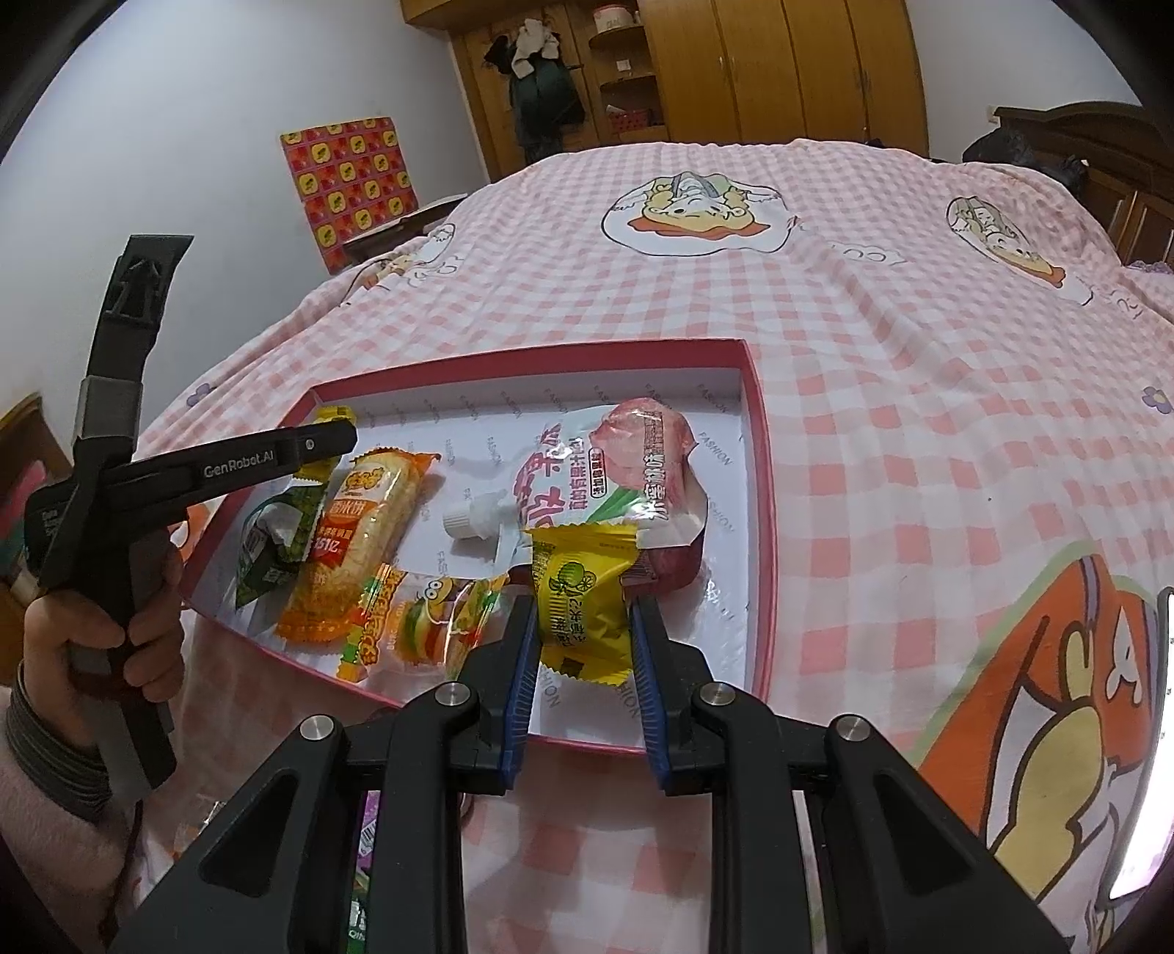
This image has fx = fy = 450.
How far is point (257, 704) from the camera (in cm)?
15.3
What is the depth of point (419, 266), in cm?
59.8
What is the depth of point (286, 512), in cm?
17.8
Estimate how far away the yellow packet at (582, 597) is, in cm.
11.9
